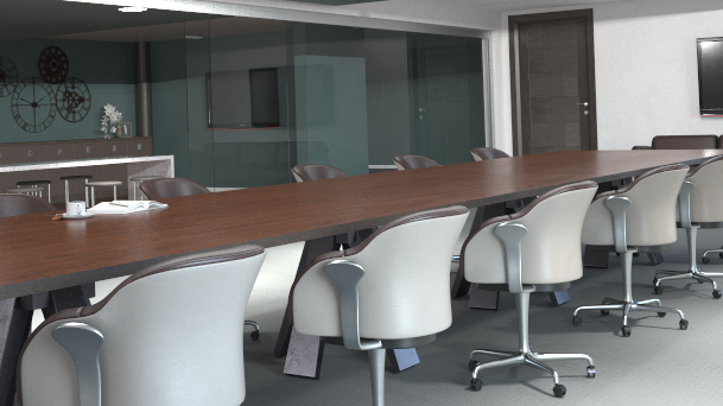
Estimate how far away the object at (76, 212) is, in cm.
373.6
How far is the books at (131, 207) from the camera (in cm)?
400.5
